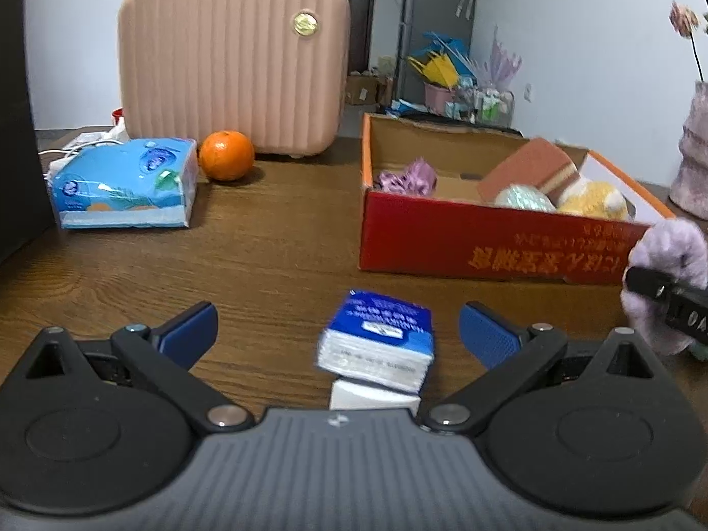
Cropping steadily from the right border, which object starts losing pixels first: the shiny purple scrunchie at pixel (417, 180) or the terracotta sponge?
The terracotta sponge.
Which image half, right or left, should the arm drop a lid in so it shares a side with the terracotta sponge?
Right.
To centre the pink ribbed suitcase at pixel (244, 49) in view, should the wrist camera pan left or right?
Left.
